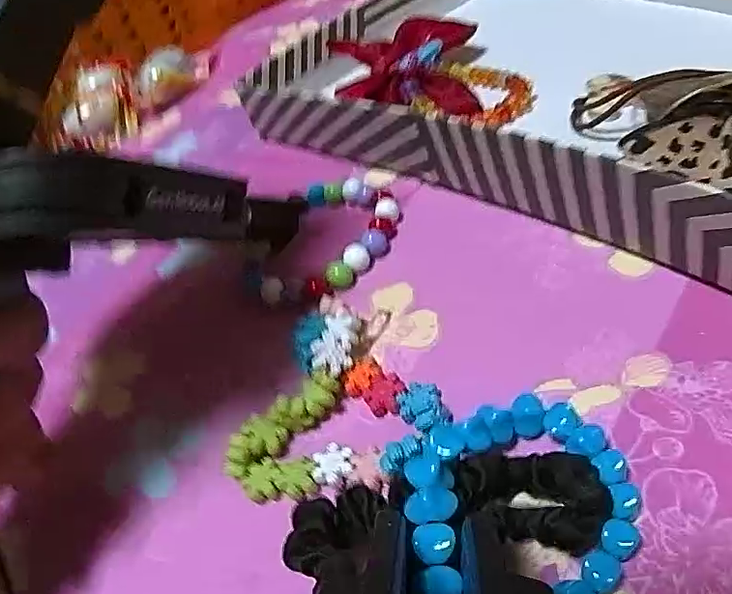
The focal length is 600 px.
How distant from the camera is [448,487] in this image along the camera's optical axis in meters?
0.132

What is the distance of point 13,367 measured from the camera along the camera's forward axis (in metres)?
0.151

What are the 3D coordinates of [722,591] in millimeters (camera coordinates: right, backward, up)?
(79, -103, -63)

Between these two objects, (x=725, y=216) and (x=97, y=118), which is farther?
(x=97, y=118)

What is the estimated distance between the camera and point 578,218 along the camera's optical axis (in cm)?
18.8

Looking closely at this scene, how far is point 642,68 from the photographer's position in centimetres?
26.0

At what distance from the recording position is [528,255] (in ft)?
0.647

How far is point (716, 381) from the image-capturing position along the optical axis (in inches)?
5.49

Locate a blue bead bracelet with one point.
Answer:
(605, 463)

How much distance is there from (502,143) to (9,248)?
14.9 cm

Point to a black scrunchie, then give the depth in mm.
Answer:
[550, 482], 129 mm

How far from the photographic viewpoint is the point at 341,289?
0.712ft

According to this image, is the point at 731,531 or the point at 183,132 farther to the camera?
the point at 183,132

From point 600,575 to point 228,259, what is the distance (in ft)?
0.659

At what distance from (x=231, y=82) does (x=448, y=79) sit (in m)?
0.234

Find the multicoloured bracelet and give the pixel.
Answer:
(362, 254)

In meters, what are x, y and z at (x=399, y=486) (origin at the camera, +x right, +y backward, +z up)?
(0.008, -0.142, -0.047)

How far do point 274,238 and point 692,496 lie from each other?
7.16 inches

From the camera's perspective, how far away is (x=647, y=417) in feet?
0.460
